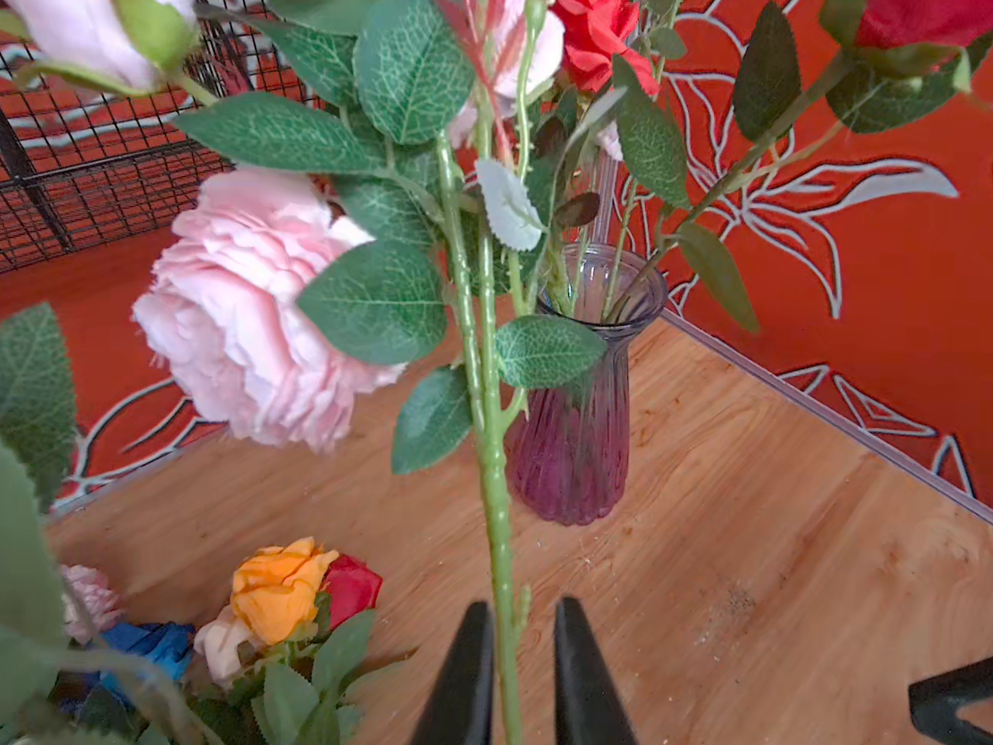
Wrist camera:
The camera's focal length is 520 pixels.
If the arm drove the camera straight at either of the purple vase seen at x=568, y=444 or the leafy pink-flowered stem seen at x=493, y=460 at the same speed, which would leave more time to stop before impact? the purple vase
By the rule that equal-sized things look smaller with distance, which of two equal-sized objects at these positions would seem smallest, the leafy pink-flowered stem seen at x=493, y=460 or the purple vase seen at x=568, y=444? the purple vase
